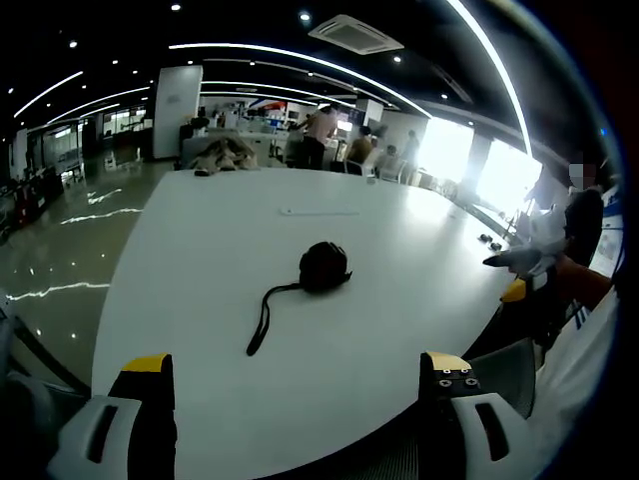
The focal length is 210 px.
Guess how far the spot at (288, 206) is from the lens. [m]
About 0.70 m.
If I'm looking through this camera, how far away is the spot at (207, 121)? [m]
About 2.74 m.
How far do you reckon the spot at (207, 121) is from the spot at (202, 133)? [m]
About 0.32 m.
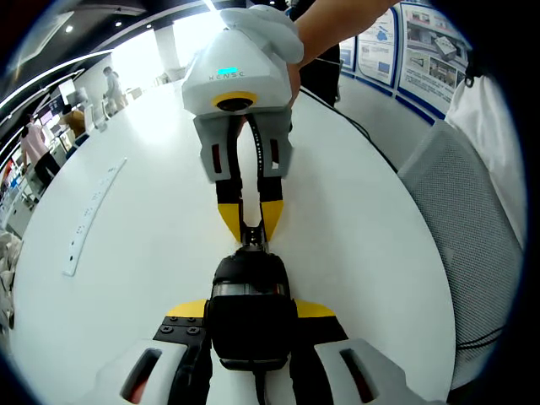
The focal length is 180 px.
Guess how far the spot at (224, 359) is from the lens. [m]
About 0.07 m.
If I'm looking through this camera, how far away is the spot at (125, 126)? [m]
About 0.51 m.
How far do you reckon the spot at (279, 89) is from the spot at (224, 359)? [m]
About 0.15 m.
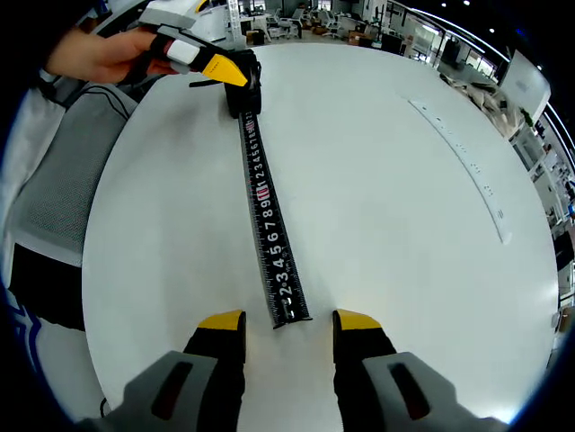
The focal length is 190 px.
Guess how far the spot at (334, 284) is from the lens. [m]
About 0.13 m.
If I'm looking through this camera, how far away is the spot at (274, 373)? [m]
About 0.11 m.
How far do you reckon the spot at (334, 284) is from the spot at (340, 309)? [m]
About 0.02 m.
